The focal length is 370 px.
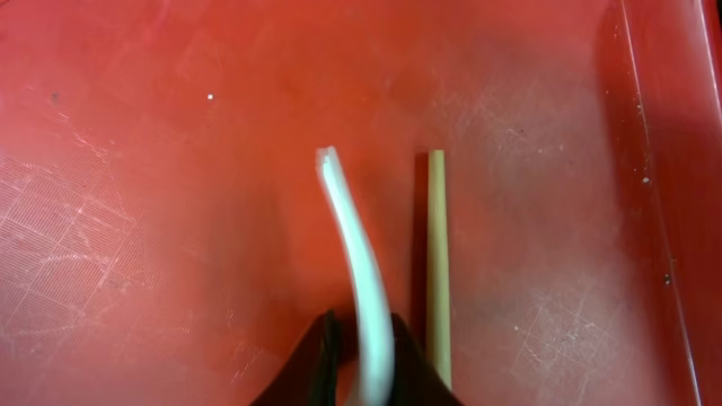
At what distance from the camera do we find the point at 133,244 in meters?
0.090

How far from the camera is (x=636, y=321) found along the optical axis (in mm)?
120

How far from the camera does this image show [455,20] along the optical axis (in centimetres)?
10.6

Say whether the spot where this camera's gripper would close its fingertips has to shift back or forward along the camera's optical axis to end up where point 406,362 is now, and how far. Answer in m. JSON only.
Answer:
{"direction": "back", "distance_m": 0.028}

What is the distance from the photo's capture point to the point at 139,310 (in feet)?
0.298

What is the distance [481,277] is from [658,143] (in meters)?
0.072

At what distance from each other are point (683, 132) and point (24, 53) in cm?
17.9

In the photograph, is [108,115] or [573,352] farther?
[573,352]

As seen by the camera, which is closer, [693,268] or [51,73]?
[51,73]

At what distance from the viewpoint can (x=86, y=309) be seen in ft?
0.290

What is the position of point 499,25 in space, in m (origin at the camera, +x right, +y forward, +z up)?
(0.041, 0.109, 0.053)

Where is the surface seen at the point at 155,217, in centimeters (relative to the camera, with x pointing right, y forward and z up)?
(-5.2, 9.1, -0.3)

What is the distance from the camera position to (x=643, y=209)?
117 millimetres

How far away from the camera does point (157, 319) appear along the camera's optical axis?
0.091 m

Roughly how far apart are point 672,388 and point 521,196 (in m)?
0.085

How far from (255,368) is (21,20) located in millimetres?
101

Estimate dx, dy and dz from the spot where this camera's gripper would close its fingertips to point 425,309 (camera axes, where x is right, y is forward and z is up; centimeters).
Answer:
(1.9, 1.0, 0.3)

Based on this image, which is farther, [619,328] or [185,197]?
[619,328]

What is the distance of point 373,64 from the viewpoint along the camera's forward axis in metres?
0.101

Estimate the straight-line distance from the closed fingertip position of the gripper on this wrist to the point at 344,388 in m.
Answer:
0.018

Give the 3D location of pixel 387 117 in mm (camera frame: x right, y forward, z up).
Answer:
(7, 102, 24)

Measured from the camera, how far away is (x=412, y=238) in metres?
0.104

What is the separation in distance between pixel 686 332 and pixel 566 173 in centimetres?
6.6

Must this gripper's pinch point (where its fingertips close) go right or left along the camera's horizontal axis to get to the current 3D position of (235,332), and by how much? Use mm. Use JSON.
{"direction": "left", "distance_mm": 32}
